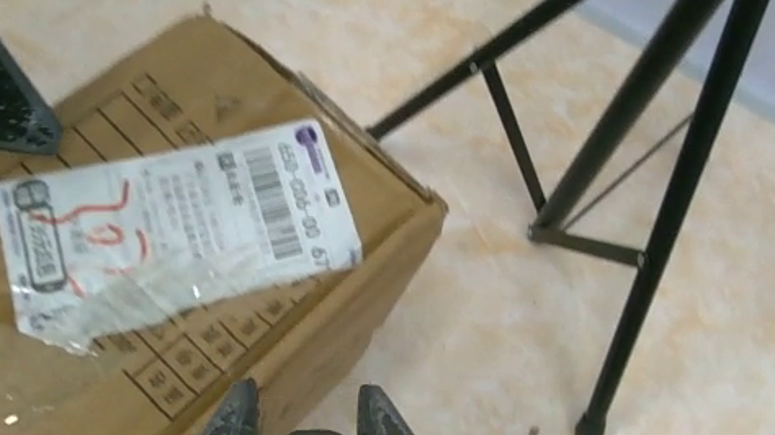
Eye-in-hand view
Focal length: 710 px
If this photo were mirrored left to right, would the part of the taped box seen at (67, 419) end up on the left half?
No

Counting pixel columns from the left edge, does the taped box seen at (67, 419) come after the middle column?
No

